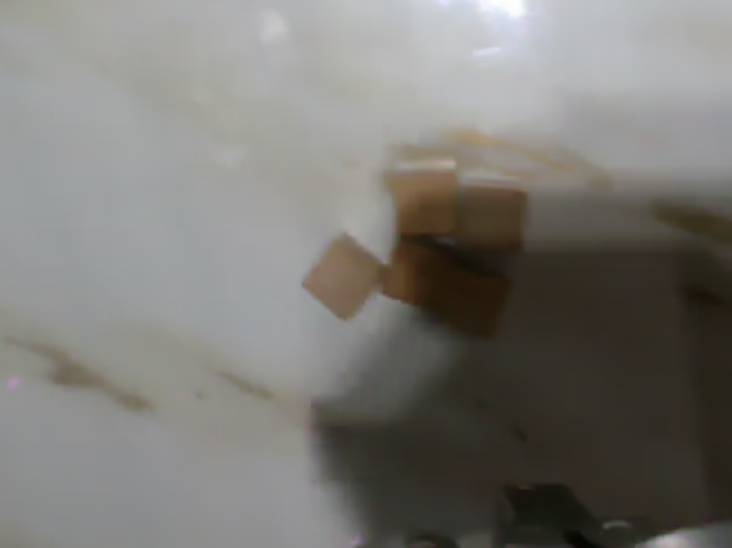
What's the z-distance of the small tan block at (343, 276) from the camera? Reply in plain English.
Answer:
The small tan block at (343, 276) sits 32.5 cm from the camera.
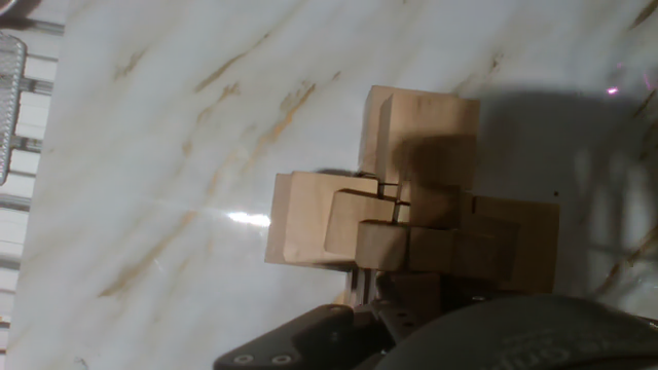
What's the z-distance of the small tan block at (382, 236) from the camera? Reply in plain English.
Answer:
The small tan block at (382, 236) sits 20.6 cm from the camera.
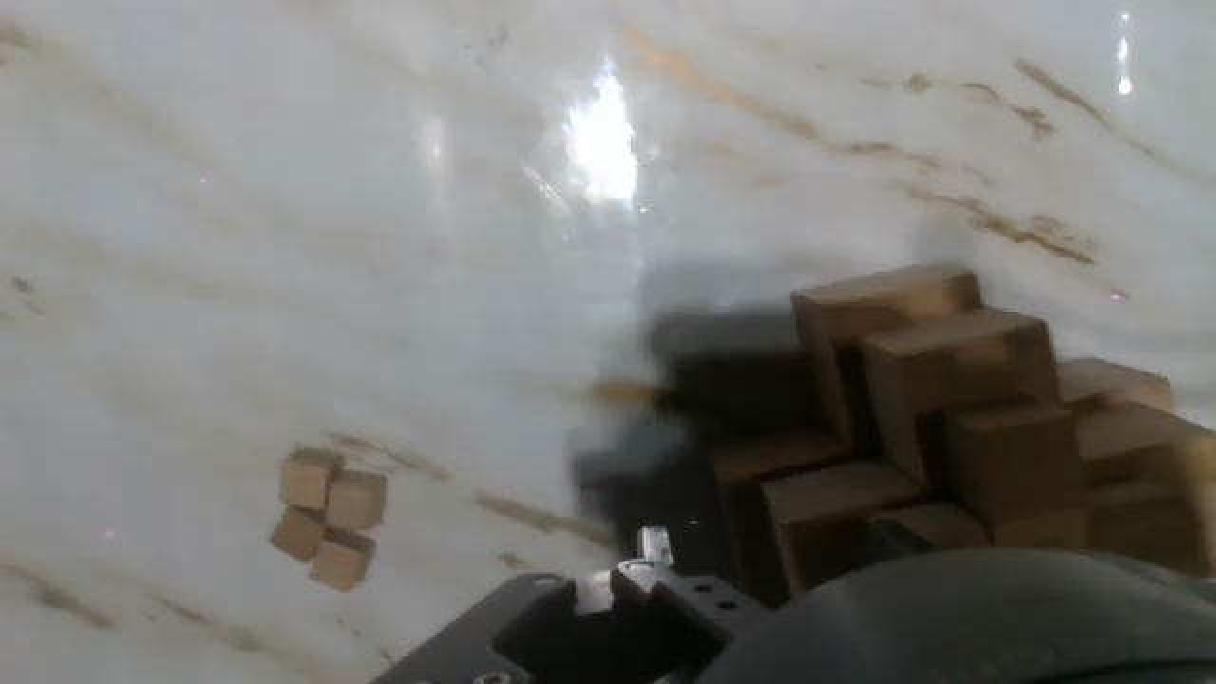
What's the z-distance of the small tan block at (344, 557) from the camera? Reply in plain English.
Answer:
The small tan block at (344, 557) sits 38.5 cm from the camera.
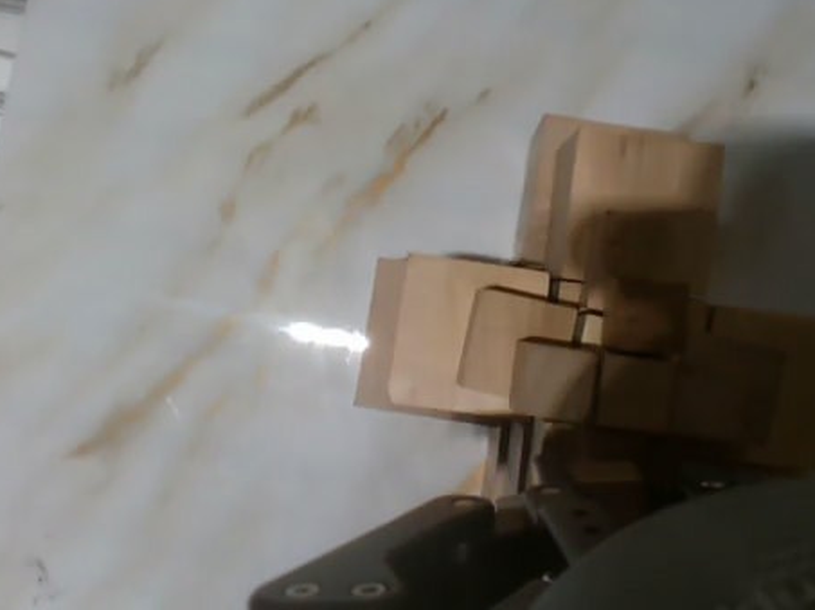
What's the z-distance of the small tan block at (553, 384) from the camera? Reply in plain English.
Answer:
The small tan block at (553, 384) sits 21.8 cm from the camera.
